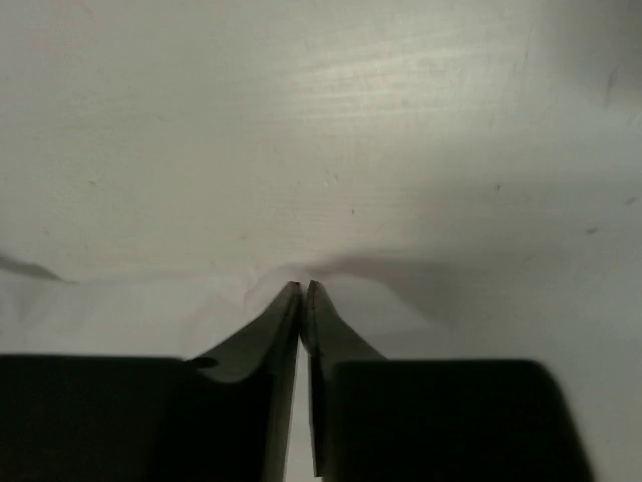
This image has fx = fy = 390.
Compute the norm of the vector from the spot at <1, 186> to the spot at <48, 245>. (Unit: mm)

Straight line: 59 millimetres.

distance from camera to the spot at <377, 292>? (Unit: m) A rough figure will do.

That's 0.24 metres.

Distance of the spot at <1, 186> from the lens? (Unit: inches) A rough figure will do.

The spot at <1, 186> sits about 12 inches away.

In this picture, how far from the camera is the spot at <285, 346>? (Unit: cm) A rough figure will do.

I'd estimate 9 centimetres.

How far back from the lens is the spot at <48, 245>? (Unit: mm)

It's 312 millimetres away.

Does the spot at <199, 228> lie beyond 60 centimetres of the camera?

No.

